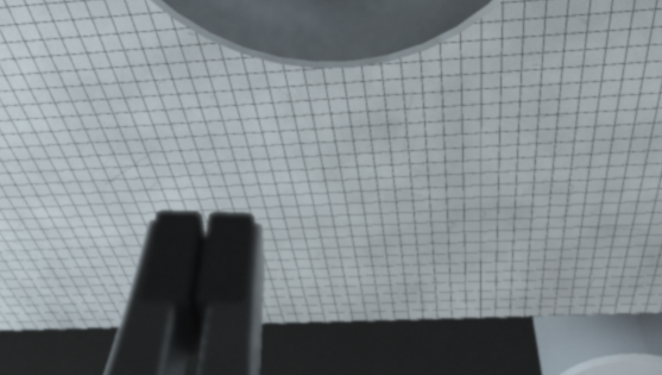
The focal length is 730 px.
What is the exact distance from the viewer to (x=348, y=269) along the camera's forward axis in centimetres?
41.7

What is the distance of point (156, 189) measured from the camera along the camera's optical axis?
1.249 ft

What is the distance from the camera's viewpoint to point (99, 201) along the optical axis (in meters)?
0.39

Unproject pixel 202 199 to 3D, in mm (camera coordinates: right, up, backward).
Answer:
(-67, -6, -383)

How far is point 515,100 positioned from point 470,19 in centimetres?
8.7

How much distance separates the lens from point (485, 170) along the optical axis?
1.167ft

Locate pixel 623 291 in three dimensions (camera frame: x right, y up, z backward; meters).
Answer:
(0.165, -0.058, -0.414)

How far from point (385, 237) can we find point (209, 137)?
11.0 centimetres

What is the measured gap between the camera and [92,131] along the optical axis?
1.163 feet

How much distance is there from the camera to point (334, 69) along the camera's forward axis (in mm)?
319

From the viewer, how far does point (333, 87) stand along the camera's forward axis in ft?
1.07

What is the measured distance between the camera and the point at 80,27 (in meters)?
0.31

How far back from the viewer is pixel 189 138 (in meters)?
0.35

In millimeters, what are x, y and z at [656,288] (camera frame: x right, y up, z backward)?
(183, -57, -411)
